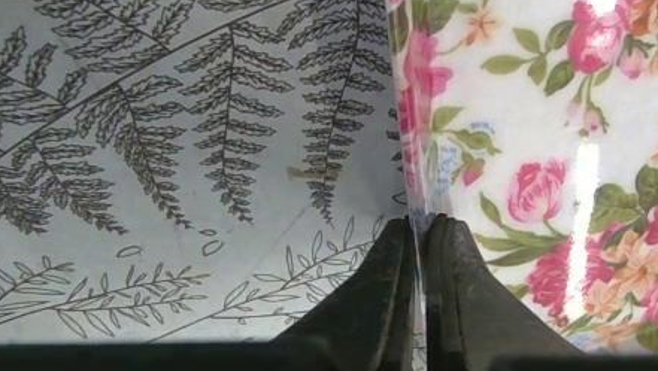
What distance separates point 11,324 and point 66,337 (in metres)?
0.011

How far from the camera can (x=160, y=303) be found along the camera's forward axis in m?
0.156

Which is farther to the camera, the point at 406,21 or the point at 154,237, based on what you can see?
the point at 154,237

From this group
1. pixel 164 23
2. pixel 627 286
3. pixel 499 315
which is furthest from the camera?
pixel 627 286

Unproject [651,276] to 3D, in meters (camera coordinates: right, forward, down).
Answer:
(0.093, 0.174, 0.027)

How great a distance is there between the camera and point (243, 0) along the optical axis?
0.118 meters

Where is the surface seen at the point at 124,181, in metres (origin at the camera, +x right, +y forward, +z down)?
(-0.040, 0.136, -0.001)

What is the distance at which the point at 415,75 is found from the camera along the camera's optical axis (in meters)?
0.126

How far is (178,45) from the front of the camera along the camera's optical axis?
0.397 feet

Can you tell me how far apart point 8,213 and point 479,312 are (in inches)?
3.81

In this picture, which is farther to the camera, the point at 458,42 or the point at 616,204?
the point at 616,204

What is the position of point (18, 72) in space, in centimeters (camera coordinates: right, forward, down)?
(-5.3, 12.0, -2.0)

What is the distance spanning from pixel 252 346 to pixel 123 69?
0.097 m

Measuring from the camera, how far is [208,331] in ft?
0.536

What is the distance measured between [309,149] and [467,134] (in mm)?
34

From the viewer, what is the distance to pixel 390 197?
14.7 centimetres

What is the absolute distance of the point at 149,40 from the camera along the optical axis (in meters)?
0.120

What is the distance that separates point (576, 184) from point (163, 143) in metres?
0.094

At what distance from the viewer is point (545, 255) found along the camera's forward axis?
0.163 meters

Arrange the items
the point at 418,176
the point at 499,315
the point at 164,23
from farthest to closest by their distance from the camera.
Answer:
the point at 418,176 → the point at 164,23 → the point at 499,315

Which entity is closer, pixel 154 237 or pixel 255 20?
pixel 255 20

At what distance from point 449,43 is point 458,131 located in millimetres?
21

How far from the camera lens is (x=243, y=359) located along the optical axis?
3.5 cm
